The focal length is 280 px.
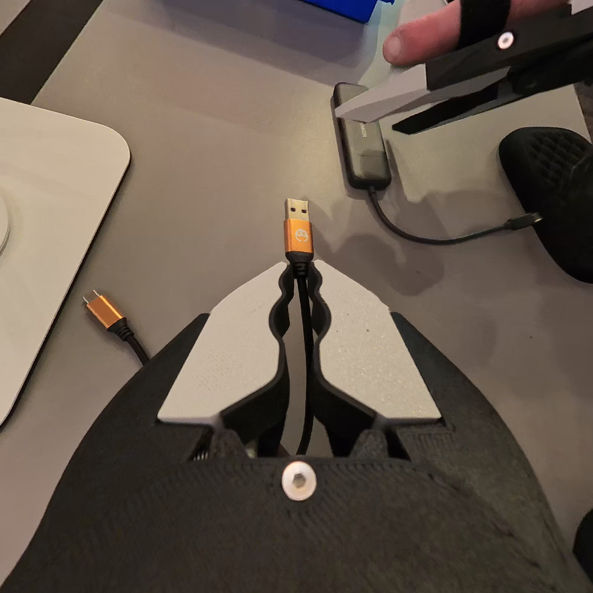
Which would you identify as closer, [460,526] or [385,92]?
[460,526]

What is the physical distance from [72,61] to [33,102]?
0.05 metres

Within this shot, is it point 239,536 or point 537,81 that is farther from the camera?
point 537,81

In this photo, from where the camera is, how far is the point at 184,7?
0.27m

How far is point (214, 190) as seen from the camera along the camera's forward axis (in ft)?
0.72

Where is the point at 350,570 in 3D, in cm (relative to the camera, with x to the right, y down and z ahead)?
(0.8, 3.9, 4.1)

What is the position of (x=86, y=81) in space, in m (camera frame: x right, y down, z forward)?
(-0.172, -0.177, 0.226)

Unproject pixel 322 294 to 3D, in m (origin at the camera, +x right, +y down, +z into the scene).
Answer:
(0.010, -0.001, 0.102)

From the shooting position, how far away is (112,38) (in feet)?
0.80

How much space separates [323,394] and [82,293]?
0.596 feet

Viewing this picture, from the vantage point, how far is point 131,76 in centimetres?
23.6

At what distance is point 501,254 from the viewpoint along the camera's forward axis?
258mm

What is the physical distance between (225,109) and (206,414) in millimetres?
270

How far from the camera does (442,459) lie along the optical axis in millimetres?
56

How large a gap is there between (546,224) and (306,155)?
0.24 meters

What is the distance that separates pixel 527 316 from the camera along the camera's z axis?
0.795ft

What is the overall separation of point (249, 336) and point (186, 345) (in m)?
0.02

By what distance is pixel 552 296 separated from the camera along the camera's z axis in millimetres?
254

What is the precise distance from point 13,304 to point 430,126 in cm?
33.1

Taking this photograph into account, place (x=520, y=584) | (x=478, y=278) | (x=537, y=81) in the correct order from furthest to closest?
(x=478, y=278) > (x=537, y=81) > (x=520, y=584)

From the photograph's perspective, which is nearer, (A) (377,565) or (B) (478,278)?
(A) (377,565)

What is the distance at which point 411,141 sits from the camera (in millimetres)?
280

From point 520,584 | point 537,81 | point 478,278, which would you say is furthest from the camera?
point 478,278
